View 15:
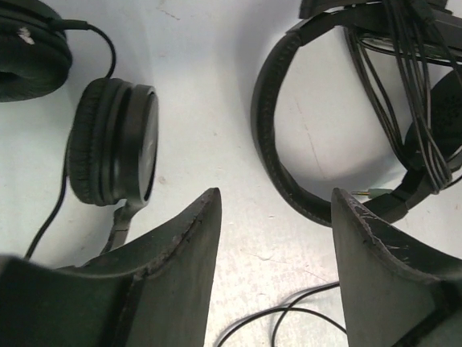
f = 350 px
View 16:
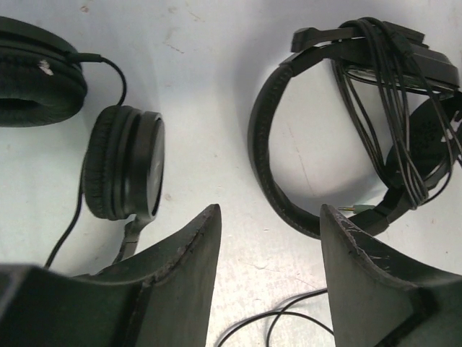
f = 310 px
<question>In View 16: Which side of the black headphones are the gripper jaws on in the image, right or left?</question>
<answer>right</answer>
